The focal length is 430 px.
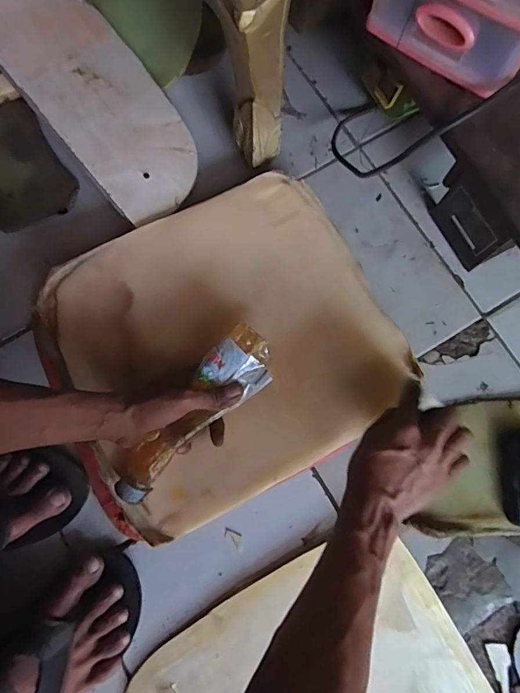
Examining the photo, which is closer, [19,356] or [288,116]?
[19,356]

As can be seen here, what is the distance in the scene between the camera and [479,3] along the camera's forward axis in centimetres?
31.0

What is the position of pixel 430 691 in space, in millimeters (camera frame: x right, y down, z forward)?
(187, 380, 475)

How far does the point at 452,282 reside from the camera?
23.01 inches

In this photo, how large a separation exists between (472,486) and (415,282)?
26.6 centimetres

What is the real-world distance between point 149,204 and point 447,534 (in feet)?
1.78

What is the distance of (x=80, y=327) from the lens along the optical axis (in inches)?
20.14

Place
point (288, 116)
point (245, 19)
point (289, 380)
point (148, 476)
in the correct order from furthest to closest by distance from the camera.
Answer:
point (288, 116)
point (289, 380)
point (148, 476)
point (245, 19)

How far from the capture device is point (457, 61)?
35.2cm

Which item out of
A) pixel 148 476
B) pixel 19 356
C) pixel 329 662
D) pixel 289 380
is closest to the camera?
pixel 329 662

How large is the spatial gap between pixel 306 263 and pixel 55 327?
0.31 metres

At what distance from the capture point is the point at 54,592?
47.4cm

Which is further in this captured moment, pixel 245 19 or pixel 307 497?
pixel 307 497

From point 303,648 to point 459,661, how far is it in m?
0.28

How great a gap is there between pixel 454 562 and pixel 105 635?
1.325ft

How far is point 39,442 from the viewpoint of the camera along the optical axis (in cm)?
39.5

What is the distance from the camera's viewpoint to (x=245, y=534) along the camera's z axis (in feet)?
1.68

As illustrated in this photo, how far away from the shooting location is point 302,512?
0.52 metres

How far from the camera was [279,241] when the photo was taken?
0.55 meters

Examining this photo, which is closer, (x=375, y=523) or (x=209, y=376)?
(x=375, y=523)

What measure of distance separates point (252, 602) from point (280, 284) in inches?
14.46

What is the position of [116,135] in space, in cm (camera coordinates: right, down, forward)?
(-18.9, -27.9, 57.0)

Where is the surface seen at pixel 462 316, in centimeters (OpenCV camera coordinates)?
(27.0, -4.1, 57.4)
